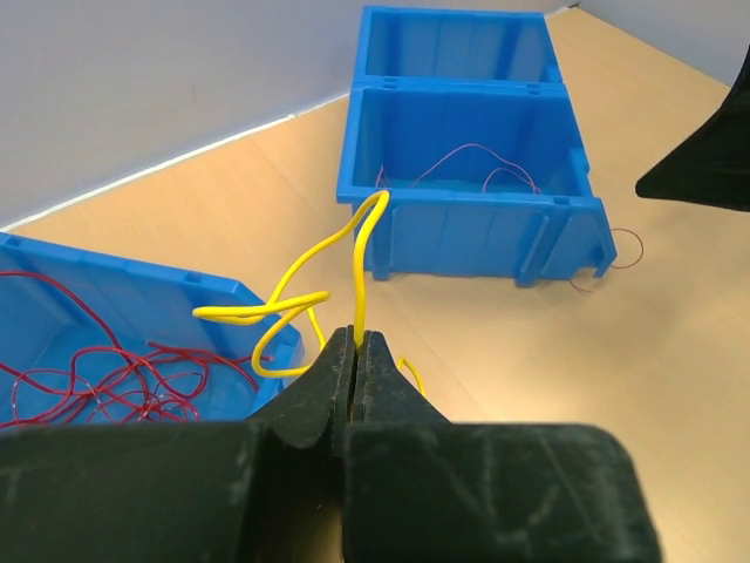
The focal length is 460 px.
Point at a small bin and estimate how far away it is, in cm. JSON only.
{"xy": [454, 223], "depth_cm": 37.1}
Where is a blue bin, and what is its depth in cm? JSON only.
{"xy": [404, 43], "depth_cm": 53.4}
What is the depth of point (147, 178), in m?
0.511
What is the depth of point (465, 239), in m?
0.390
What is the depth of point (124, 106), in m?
0.460
